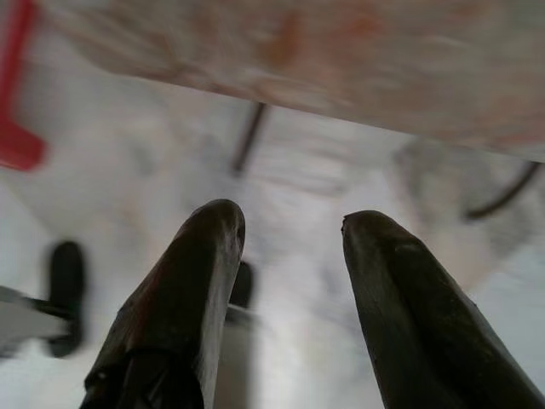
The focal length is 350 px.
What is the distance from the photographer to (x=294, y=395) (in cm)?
64.3

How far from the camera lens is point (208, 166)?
64.1 cm

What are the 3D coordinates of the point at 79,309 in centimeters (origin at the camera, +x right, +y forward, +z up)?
(-33.4, 59.2, -19.1)

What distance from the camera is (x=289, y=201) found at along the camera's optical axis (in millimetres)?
655

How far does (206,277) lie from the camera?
6.4 cm

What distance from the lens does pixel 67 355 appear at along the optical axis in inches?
22.81

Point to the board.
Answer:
(341, 69)

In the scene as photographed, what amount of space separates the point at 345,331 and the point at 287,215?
249 millimetres

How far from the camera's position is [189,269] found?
0.06 m

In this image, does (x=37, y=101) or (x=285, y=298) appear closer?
(x=285, y=298)

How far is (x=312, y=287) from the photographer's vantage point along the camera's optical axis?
2.144 feet

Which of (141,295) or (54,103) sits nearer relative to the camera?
(141,295)

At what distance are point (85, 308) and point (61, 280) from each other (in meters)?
0.07

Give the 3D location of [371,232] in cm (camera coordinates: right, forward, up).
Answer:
(2.4, 8.2, -0.8)

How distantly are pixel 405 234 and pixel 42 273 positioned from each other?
0.69 meters

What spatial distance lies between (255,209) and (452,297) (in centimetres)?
59.1

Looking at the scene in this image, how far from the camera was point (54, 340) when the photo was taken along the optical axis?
563 millimetres

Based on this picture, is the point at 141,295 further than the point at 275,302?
No
